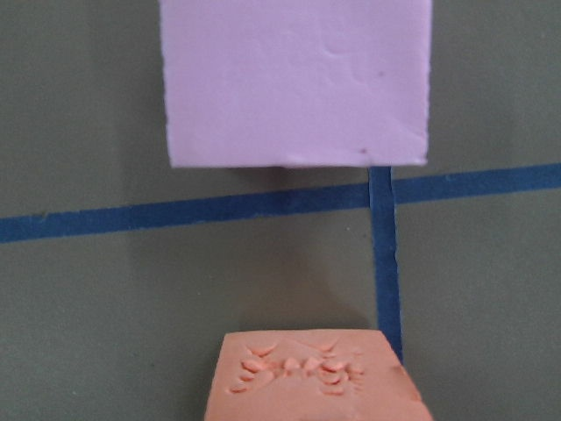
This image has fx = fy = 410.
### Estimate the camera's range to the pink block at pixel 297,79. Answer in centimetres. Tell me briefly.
Close to 9.5 cm.

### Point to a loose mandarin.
This image doesn't seem to have a loose mandarin in it.

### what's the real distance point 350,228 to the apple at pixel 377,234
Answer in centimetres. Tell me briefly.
I can't spot any apple.

